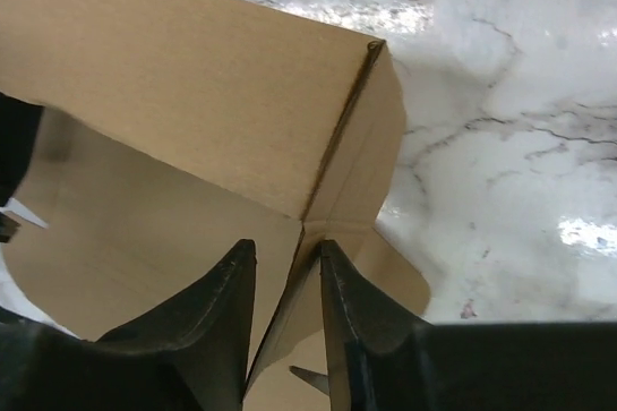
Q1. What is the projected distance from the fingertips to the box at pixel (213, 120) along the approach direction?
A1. 0.017 m.

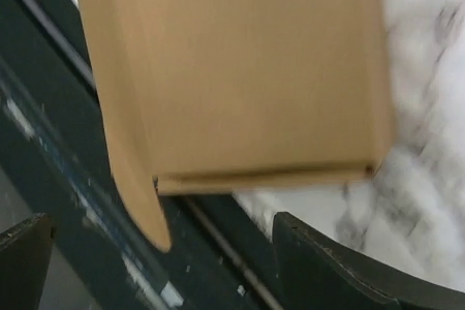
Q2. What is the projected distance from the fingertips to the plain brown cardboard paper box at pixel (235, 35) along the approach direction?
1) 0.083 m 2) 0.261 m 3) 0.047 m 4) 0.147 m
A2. 3

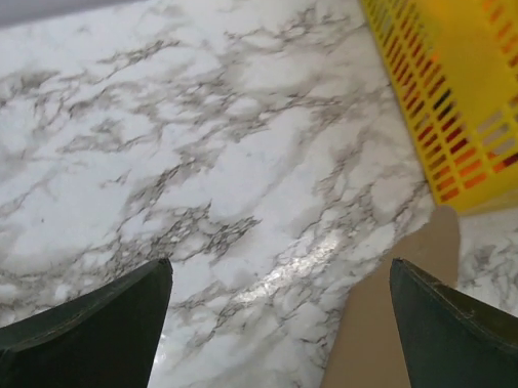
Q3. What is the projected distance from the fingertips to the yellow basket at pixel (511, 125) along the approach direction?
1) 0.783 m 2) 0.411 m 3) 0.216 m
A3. 3

